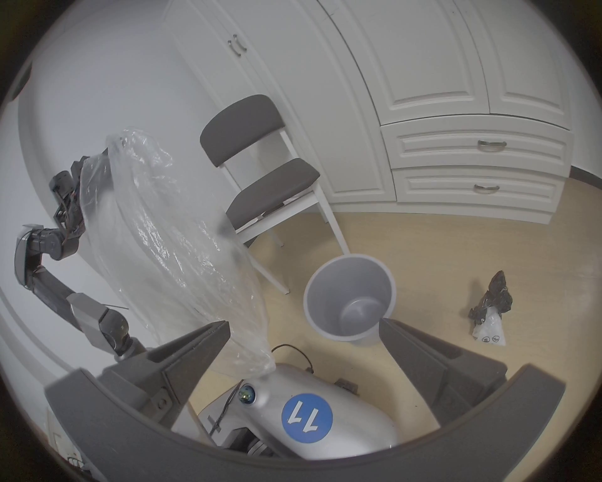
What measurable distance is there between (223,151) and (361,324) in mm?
912

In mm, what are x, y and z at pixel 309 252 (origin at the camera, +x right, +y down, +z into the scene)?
(48, 60, 890)

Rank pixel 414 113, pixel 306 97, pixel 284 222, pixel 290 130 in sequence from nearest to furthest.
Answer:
pixel 414 113 < pixel 306 97 < pixel 290 130 < pixel 284 222

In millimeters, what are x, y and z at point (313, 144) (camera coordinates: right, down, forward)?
(61, -465, 706)

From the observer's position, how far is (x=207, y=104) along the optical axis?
32.48 inches

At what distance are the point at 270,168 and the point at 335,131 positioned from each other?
0.515 m

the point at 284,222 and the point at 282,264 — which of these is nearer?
the point at 282,264

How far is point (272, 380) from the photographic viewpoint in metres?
0.278

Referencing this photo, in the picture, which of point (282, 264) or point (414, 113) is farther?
point (282, 264)

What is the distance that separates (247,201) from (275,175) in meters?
0.162

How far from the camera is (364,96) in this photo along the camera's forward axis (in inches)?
17.02

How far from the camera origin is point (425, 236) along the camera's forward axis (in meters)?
0.601

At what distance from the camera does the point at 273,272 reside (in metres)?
0.923

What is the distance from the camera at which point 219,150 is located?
0.644 meters

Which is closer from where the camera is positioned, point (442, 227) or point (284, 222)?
point (442, 227)

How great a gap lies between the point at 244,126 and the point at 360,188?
62.7 cm

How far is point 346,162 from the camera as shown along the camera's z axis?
69.8 cm

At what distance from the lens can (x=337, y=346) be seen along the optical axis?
49.3cm

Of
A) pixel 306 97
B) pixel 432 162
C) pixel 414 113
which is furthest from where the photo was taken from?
pixel 306 97

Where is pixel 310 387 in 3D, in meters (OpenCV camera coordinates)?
(0.018, 0.279, 0.246)

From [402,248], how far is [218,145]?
0.939m

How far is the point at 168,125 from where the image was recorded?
0.697 m

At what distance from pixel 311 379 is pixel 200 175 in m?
1.192
